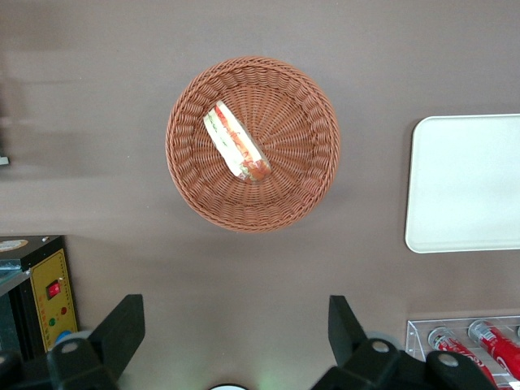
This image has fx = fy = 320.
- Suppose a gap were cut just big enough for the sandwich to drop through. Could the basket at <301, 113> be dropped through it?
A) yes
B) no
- B)
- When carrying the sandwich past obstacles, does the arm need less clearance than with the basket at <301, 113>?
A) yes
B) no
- A)
